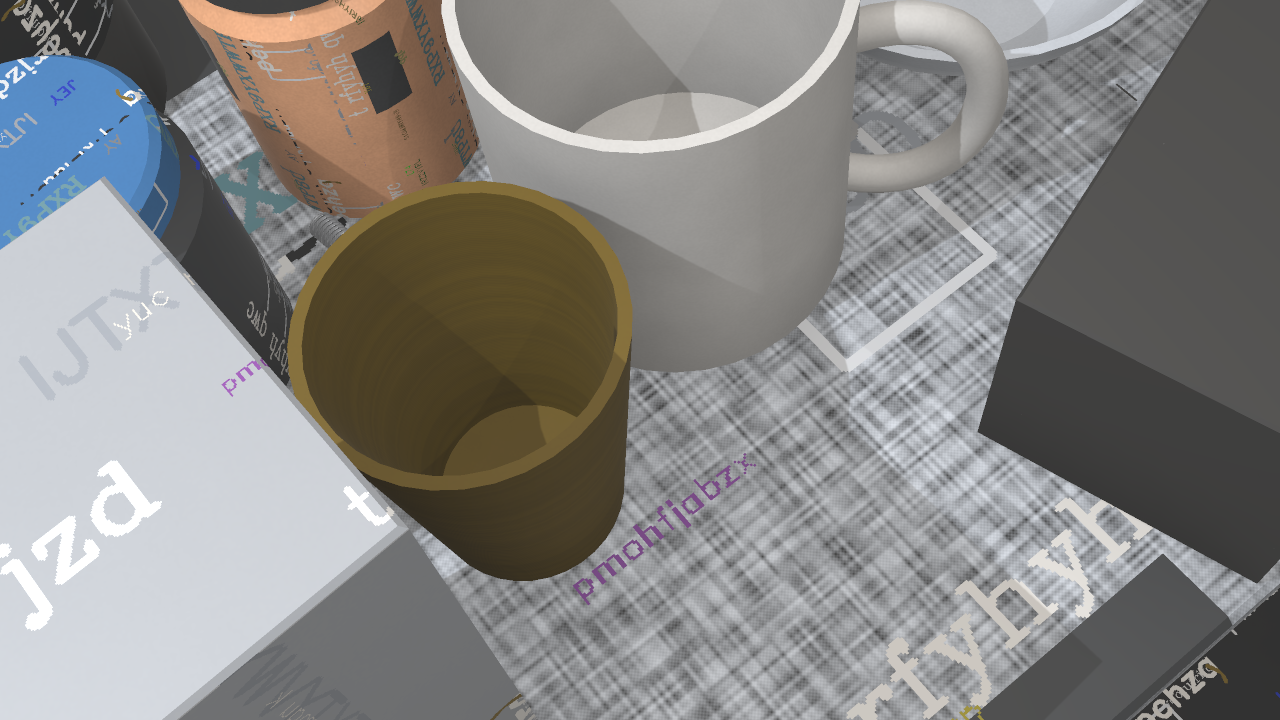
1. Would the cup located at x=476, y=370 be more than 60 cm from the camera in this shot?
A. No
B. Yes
A. No
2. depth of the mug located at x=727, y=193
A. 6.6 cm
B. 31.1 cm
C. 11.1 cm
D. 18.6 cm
B. 31.1 cm
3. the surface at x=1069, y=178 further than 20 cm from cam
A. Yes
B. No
A. Yes
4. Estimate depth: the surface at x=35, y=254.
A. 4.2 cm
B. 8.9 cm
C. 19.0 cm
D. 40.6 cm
C. 19.0 cm
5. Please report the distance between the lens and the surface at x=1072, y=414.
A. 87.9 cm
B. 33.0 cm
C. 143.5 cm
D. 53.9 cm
B. 33.0 cm
